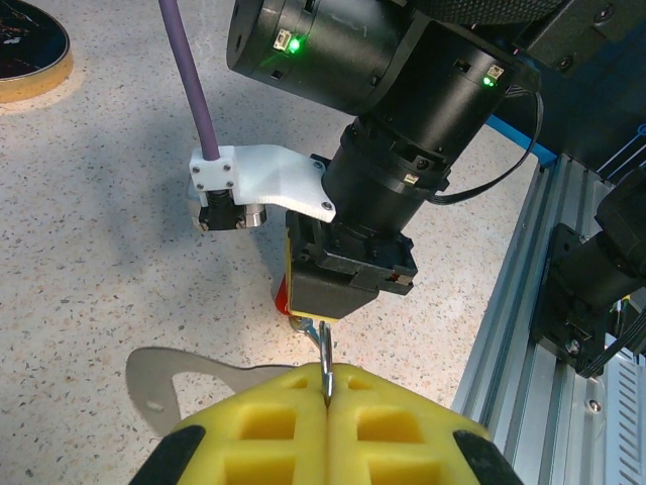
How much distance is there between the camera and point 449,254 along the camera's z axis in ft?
1.297

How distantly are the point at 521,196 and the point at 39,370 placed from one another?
1.735 ft

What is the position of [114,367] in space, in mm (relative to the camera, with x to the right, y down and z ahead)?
(-127, 76, 236)

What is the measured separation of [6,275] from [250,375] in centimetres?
16.9

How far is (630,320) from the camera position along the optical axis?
42.1 cm

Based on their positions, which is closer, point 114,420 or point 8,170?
point 114,420

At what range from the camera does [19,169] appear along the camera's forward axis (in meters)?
0.298

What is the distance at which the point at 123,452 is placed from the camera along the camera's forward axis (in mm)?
212

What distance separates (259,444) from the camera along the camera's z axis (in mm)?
61

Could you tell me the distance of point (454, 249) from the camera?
402 millimetres

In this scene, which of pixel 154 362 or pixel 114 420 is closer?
pixel 114 420

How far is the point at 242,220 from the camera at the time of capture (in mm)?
205

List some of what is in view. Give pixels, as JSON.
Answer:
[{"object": "keyring", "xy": [326, 354]}]

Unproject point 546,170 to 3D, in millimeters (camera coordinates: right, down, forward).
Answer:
(341, -109, 595)

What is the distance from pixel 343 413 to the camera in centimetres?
6.8

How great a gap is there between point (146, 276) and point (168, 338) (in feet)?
0.167

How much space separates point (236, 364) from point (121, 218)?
144 millimetres

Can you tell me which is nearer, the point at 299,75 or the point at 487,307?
the point at 299,75
